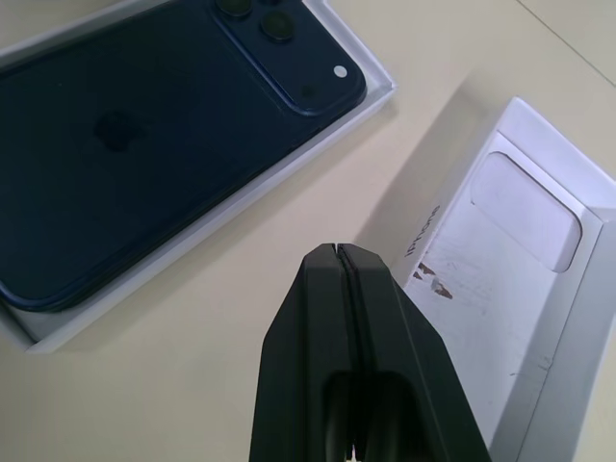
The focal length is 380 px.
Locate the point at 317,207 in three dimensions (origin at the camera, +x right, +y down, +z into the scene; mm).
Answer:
(6, -10, 167)

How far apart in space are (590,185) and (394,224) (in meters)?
0.120

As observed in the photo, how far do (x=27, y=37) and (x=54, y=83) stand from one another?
37 millimetres

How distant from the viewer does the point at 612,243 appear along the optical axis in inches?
8.17

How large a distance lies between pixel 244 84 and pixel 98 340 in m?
0.115

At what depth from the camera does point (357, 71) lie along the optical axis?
0.179m

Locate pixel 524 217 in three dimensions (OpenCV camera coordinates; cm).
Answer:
(11.6, -0.7, 19.7)

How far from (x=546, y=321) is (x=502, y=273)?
0.032 meters

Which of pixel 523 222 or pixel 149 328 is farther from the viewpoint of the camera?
pixel 523 222

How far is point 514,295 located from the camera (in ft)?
0.600

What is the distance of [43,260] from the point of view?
0.403 feet

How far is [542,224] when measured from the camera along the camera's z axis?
199 millimetres

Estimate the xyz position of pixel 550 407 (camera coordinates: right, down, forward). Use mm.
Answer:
(111, 80, 168)

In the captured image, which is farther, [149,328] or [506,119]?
[506,119]

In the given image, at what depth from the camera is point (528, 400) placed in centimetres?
17.0

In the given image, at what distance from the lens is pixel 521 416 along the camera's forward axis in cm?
16.7

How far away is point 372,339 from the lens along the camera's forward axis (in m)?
0.061

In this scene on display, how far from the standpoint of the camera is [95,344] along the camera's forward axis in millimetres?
131

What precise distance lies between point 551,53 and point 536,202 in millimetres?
110

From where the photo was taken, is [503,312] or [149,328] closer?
[149,328]

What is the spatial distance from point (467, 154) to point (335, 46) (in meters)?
0.085
